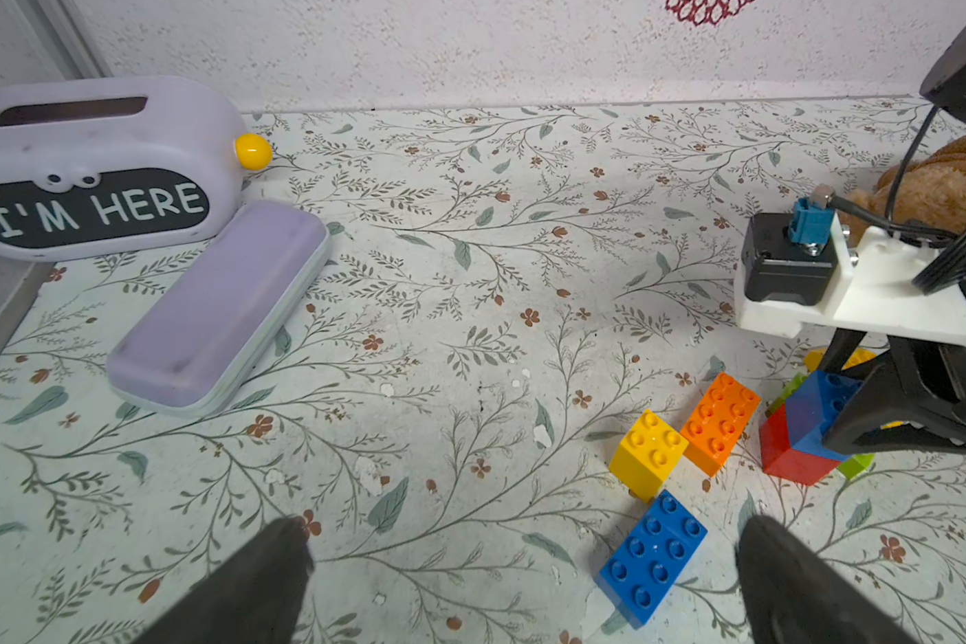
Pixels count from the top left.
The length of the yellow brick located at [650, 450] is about 4.5 cm.
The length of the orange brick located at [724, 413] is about 6.3 cm.
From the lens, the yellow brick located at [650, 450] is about 27.4 cm away.
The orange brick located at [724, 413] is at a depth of 31.2 cm.
